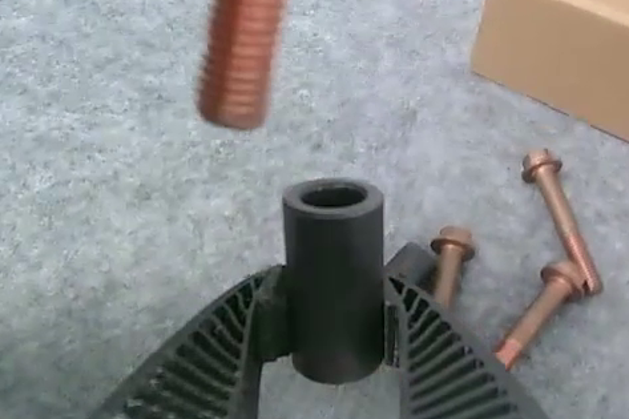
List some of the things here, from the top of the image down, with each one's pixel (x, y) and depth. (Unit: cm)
- copper bolt: [541, 168], 30.1 cm
- copper bolt: [454, 246], 26.9 cm
- copper bolt: [563, 281], 26.4 cm

